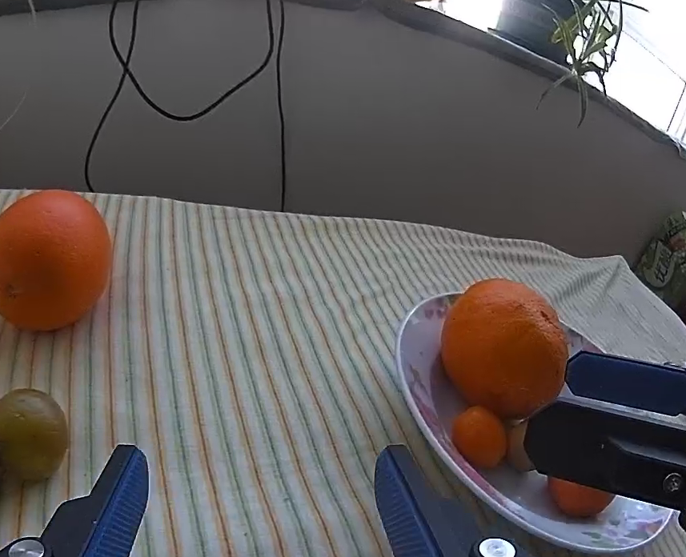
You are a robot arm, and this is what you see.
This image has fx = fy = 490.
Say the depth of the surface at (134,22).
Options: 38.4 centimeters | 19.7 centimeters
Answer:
38.4 centimeters
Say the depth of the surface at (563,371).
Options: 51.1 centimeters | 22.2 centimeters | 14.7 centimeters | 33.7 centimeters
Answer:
22.2 centimeters
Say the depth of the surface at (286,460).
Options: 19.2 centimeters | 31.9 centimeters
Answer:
19.2 centimeters
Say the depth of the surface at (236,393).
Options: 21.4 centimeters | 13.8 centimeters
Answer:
21.4 centimeters
